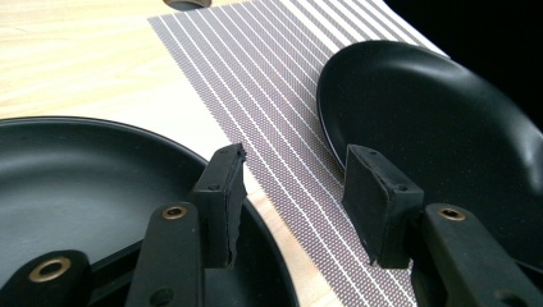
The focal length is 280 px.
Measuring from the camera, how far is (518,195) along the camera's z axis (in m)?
0.22

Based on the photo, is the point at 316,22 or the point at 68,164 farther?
the point at 316,22

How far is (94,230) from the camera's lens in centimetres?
13.4

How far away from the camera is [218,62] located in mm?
239

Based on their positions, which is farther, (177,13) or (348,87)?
(177,13)

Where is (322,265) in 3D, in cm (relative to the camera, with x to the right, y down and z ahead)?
(3.1, 6.7, 16.4)

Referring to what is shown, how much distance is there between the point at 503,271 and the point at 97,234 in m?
0.15

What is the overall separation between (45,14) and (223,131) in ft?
0.59

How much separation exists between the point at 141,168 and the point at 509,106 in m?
0.31

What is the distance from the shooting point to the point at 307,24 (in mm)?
303

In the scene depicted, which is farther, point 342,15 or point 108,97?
point 342,15

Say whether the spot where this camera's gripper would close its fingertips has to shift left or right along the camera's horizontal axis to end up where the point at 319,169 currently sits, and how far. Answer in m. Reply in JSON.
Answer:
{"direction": "right", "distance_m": 0.025}

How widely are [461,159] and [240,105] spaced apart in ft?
0.63

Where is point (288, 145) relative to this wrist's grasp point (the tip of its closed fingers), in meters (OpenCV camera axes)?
(0.003, -0.012, 0.094)

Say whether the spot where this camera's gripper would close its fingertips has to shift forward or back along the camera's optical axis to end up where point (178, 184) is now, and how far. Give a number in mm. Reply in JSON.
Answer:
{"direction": "forward", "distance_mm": 30}

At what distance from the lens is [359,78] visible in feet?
0.81

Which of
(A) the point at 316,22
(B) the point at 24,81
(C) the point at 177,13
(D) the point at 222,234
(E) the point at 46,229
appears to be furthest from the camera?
(A) the point at 316,22

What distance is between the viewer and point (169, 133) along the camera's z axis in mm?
191

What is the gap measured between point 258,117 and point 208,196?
14.4 centimetres

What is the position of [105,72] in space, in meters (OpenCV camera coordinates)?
(-0.124, -0.061, 0.207)

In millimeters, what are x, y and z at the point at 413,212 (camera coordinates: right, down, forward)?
(38, 16, 73)

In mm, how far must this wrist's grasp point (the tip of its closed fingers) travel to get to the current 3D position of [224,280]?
70

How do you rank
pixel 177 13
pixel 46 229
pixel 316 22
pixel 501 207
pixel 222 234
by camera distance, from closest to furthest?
pixel 222 234 → pixel 46 229 → pixel 501 207 → pixel 177 13 → pixel 316 22

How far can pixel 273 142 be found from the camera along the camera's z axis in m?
0.20

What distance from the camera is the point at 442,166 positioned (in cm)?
22.4

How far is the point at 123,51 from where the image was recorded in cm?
22.3

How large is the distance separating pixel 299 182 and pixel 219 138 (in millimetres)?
64
